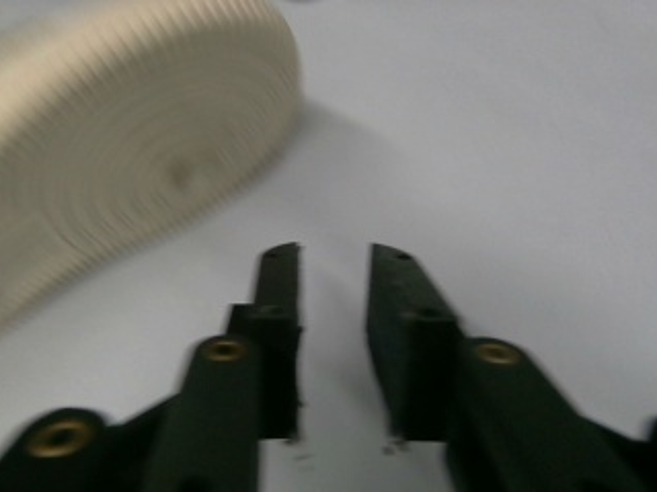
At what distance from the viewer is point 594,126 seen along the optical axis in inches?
6.71

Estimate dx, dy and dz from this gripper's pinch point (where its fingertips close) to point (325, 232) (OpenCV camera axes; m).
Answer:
(0.000, -0.011, 0.043)

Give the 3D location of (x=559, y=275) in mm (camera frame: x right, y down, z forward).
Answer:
(72, 9, 146)

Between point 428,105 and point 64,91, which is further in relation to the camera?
point 428,105

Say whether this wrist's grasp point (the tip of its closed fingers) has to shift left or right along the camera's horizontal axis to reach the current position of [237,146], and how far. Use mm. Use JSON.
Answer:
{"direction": "left", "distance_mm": 29}

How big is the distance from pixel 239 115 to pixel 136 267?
0.07 meters

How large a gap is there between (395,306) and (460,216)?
0.279 ft

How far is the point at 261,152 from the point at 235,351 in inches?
3.98

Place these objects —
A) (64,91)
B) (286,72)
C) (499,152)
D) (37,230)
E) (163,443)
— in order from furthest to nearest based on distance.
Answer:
1. (499,152)
2. (286,72)
3. (37,230)
4. (64,91)
5. (163,443)

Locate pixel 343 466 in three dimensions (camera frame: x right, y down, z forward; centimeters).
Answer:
(0.4, 6.1, 12.5)

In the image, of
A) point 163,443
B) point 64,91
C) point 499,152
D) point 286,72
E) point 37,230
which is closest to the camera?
point 163,443

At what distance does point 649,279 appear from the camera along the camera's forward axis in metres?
0.14

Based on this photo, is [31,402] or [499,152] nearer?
[31,402]

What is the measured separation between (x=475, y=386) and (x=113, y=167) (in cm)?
10.4

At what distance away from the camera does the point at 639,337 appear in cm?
13.7

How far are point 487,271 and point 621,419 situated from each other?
5.2 centimetres

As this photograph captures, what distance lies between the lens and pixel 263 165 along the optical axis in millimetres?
168

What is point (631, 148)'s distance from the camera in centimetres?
16.5

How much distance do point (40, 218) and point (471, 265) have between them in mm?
130

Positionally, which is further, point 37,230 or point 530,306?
point 530,306

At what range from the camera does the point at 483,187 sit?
6.33 inches

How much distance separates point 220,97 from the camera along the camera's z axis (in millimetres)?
124

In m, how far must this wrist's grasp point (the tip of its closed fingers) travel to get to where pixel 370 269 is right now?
0.02

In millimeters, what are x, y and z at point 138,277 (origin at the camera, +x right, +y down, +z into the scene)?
(-66, 11, 151)

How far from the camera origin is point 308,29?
0.646 feet

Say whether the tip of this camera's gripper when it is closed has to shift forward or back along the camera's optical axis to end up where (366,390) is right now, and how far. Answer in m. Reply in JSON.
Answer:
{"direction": "forward", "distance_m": 0.020}

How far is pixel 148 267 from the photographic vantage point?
15.2 centimetres
